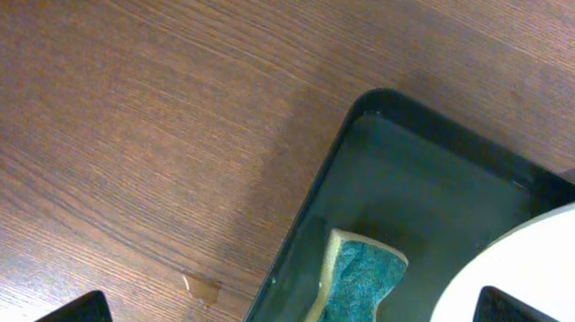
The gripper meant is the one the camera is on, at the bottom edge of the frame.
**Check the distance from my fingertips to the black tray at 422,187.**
about 214 mm

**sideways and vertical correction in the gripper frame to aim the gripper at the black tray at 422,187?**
right by 98 mm / down by 59 mm

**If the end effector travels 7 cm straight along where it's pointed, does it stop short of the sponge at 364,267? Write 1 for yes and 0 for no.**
1

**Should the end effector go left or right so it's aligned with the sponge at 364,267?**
right

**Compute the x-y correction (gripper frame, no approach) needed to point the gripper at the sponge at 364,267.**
right by 47 mm / down by 91 mm

